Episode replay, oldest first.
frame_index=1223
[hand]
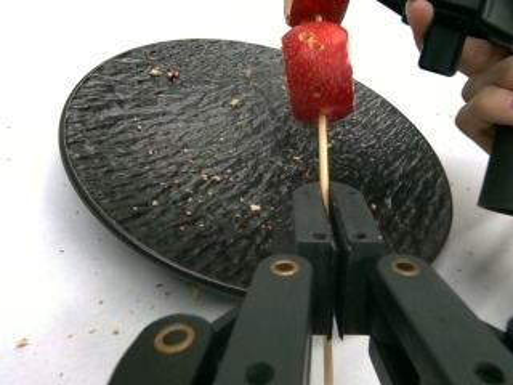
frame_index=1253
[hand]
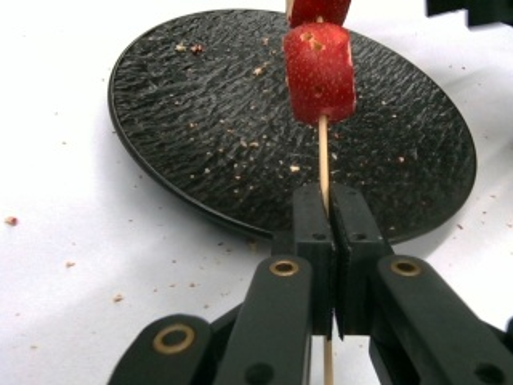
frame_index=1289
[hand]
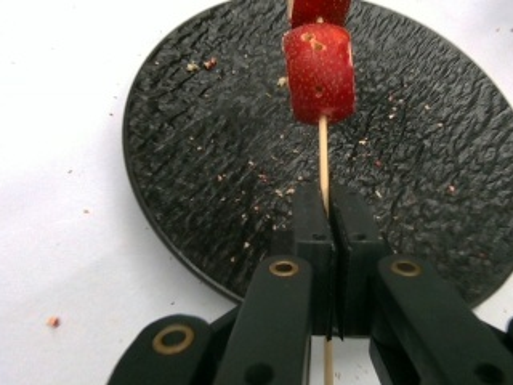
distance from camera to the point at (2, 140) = 18.0 cm
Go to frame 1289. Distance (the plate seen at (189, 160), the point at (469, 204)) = 13.7 cm
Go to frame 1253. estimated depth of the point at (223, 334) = 6.7 cm
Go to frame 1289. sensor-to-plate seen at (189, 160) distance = 16.4 cm
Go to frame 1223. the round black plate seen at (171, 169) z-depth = 17.0 cm
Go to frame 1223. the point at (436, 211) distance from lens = 17.7 cm
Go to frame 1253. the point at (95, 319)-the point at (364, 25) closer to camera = the point at (95, 319)
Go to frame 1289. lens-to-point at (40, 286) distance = 14.9 cm
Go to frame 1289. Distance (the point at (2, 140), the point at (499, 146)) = 25.5 cm
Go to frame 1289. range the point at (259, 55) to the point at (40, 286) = 15.8 cm
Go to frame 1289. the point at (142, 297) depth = 14.9 cm
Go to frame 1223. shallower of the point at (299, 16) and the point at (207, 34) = the point at (299, 16)
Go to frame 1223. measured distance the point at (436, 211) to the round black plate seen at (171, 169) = 13.8 cm
